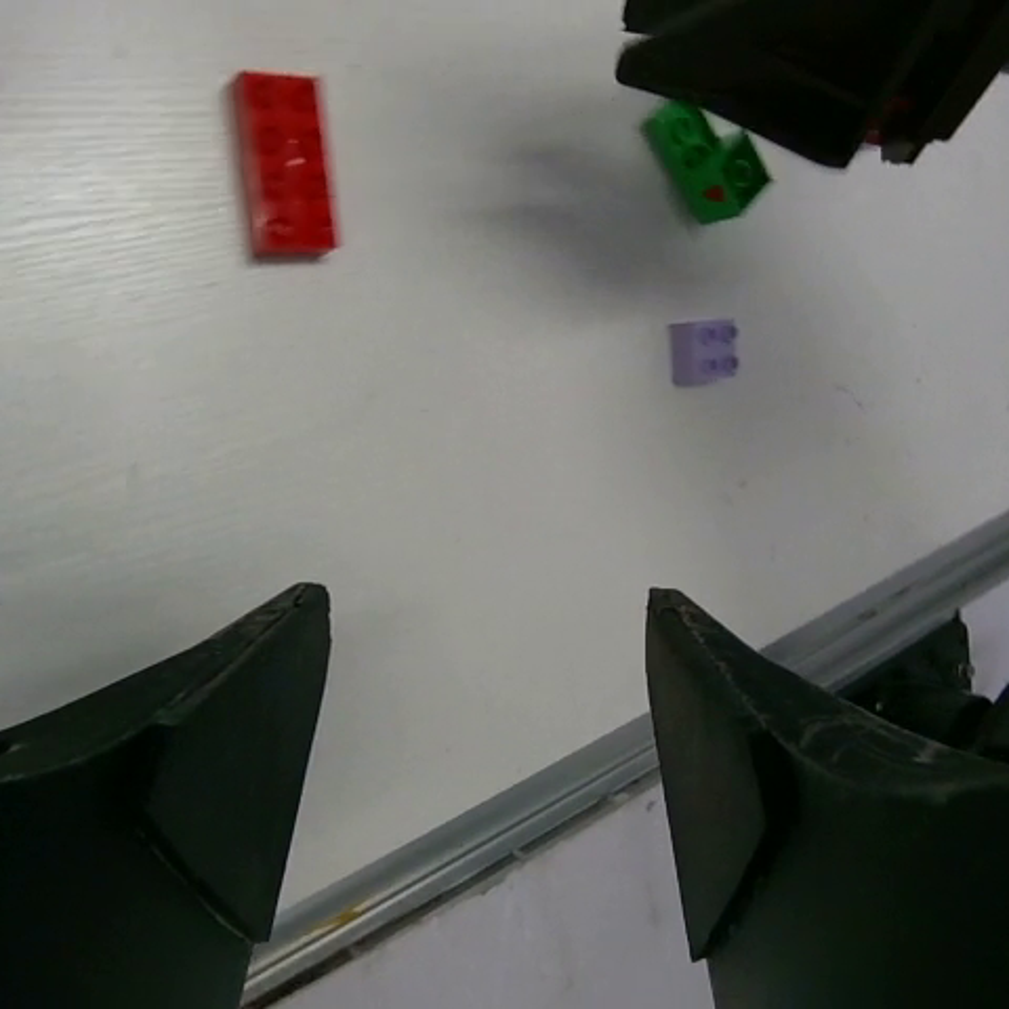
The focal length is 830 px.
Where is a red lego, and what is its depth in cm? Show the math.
Location: (280, 116)
Opposite edges: (274, 75), (295, 254)
Span in the image = √((295 − 274)² + (254 − 75)²) = 180 px
Real span ≈ 6.5 cm
Distance from the camera = focal length × real span ÷ span in the image = 830 × 6.5 ÷ 180 = 30.0 cm
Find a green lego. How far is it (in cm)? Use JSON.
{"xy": [719, 177], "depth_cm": 41.2}
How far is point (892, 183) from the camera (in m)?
0.534
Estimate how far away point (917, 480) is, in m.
0.585
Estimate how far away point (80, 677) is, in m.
0.309
